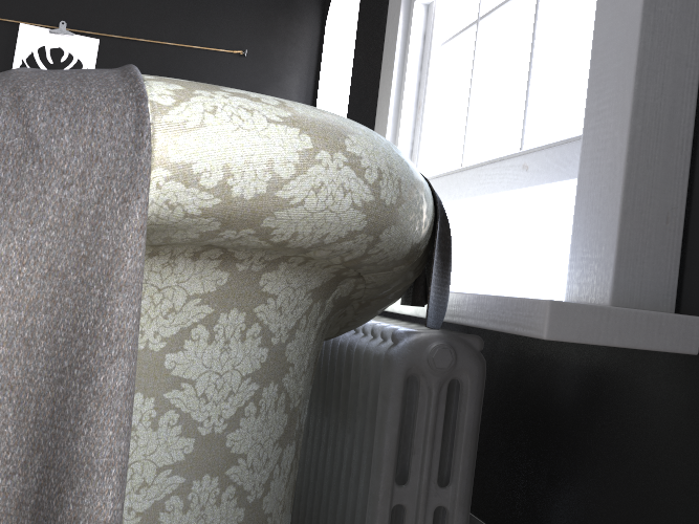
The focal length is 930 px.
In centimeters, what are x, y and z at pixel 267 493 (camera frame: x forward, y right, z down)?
(146, -13, 36)

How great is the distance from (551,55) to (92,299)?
5.11ft

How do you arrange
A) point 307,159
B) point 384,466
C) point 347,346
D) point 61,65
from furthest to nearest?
point 61,65 > point 347,346 > point 384,466 > point 307,159

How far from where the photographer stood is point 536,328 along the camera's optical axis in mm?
1539

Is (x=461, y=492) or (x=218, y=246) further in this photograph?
(x=461, y=492)

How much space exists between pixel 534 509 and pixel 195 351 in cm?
114

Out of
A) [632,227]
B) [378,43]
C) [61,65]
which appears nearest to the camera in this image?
[632,227]

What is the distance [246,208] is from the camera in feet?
3.65

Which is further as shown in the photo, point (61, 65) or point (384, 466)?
point (61, 65)

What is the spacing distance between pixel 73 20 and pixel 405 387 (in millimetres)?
3828

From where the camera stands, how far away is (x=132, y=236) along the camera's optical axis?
101 centimetres

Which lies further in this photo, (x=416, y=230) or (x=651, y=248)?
(x=651, y=248)

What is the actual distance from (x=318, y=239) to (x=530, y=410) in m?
1.15

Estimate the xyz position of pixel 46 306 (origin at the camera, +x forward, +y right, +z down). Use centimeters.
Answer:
(100, -32, 5)

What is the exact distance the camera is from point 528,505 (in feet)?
7.03

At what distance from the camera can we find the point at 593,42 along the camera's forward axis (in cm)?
180

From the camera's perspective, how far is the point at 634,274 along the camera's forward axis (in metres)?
1.63

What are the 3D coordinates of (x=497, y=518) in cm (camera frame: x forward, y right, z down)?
(231, 37, 64)

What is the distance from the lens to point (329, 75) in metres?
5.39

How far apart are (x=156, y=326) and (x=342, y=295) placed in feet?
1.39

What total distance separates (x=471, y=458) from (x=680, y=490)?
59 cm

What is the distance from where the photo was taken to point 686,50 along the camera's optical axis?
1654 mm

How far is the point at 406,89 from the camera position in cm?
320
